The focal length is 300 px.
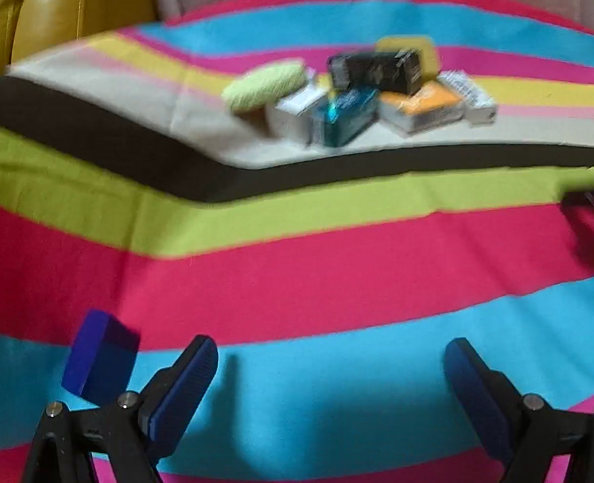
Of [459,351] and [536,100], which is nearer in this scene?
[459,351]

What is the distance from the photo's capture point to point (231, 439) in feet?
0.329

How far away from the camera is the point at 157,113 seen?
20.1 cm

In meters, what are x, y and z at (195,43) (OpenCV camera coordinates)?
(-0.121, -0.227, 0.275)

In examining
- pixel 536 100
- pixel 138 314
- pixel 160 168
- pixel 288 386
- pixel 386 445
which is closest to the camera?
pixel 386 445

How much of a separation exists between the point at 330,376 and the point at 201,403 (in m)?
0.058

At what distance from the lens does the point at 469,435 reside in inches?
3.21

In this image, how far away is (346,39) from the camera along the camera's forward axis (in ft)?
0.909

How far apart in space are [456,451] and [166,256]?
0.183 m

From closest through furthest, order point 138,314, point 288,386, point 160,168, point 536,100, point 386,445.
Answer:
point 386,445, point 288,386, point 138,314, point 160,168, point 536,100

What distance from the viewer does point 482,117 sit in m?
0.229

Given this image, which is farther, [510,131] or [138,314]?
[510,131]

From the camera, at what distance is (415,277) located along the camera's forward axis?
134 millimetres

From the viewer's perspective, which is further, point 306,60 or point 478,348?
point 306,60

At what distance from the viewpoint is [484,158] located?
192 mm

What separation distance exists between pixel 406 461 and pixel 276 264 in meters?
0.112

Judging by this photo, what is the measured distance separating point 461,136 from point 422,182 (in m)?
0.085

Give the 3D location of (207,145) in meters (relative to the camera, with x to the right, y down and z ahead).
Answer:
(-0.071, -0.076, 0.221)

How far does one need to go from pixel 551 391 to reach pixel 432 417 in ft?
0.185

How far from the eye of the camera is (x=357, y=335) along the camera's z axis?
12.1 cm

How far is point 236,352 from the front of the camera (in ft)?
0.415

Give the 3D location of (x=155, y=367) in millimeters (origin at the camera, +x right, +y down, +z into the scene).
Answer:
(-72, 60, 127)

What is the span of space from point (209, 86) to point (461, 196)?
24.0cm
